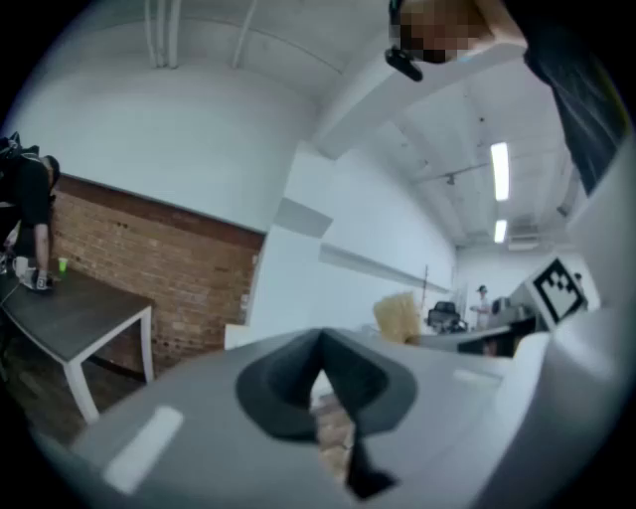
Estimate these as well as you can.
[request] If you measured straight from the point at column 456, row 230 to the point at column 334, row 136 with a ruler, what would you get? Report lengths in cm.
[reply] Approx. 492.0cm.
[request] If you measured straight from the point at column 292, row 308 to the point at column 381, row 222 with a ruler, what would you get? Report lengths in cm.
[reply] Approx. 142.6cm.
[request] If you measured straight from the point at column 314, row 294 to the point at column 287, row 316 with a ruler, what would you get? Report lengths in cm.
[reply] Approx. 41.1cm.
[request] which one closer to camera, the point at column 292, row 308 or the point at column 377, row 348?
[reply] The point at column 377, row 348.
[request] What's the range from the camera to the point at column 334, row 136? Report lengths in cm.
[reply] Approx. 91.8cm.
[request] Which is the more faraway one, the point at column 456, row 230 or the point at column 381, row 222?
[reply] The point at column 456, row 230.
